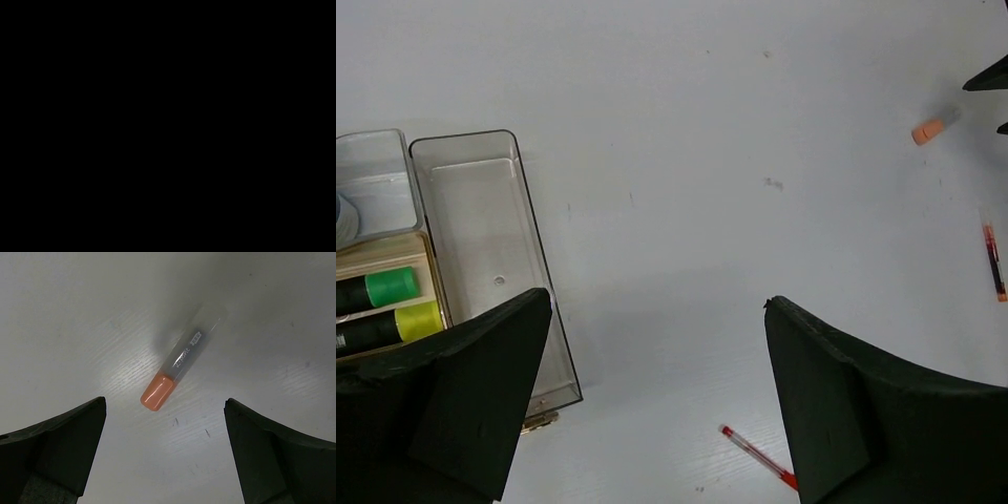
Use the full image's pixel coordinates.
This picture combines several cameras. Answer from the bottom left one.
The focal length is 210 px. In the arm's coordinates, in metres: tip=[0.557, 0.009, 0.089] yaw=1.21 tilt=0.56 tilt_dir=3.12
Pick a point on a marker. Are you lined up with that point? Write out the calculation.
Marker: at (181, 359)
Spot straight below the gripper: (179, 376)
Gap right in the picture ~ 0.002 m
Gap up in the picture ~ 0.017 m
Picture right, in the arm's axes = (cos(yaw), sin(yaw)) = (cos(1.21), sin(1.21)) = (0.353, 0.936)
Picture up, in the arm's axes = (-sin(yaw), cos(yaw)) = (-0.936, 0.353)
Move = gap right * picture right + gap up * picture up = 0.002 * (0.353, 0.936) + 0.017 * (-0.936, 0.353) = (-0.015, 0.008) m
Goal = tip + move = (0.557, 0.009) + (-0.015, 0.008) = (0.542, 0.017) m
Length of the move = sqrt((-0.015)**2 + 0.008**2) = 0.017 m
Lined up (within 0.02 m)? 0.017 < 0.02, so yes
